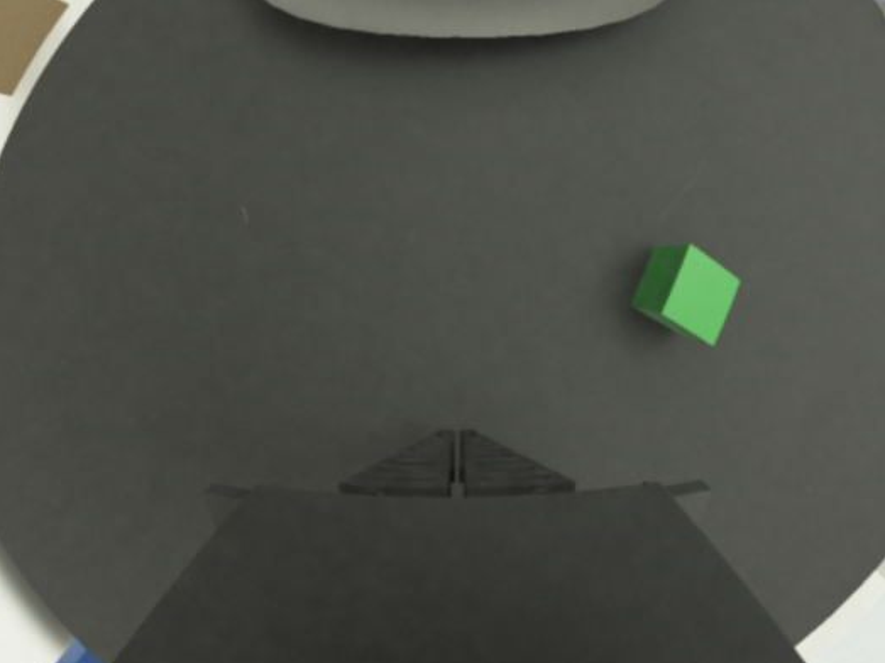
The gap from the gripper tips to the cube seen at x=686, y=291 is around 9.6 cm.
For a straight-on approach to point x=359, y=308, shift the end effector 3.8 cm left and 4.4 cm up.
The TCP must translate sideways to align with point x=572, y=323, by 4.6 cm right.
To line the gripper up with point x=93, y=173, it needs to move 21.4 cm left.
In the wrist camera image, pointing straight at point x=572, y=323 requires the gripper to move up.
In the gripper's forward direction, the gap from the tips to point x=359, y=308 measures 2.1 cm.
